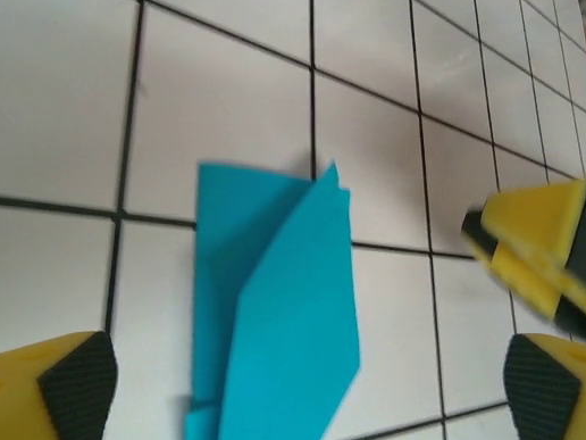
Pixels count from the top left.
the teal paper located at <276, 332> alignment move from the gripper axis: left: 1.4 cm, down: 7.6 cm
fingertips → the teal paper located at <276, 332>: 11.4 cm
